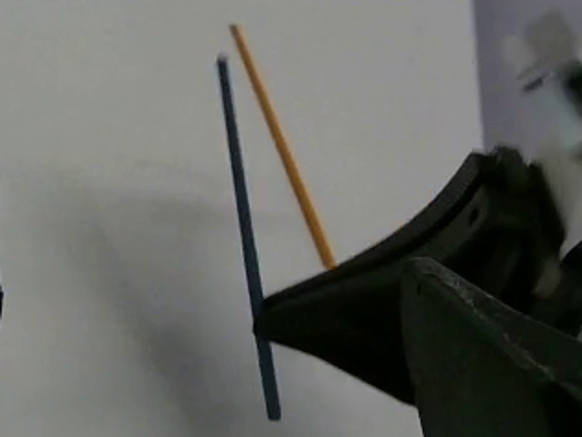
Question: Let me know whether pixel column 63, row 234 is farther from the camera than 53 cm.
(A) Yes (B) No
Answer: B

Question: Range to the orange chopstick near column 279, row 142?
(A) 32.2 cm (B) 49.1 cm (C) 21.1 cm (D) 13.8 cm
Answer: B

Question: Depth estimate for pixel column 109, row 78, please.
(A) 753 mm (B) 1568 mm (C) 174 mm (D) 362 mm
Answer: D

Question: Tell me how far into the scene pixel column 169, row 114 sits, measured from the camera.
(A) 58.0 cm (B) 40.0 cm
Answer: B

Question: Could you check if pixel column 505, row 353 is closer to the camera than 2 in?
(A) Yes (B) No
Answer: B

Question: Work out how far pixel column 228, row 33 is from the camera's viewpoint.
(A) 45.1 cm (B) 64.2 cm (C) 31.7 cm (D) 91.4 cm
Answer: A

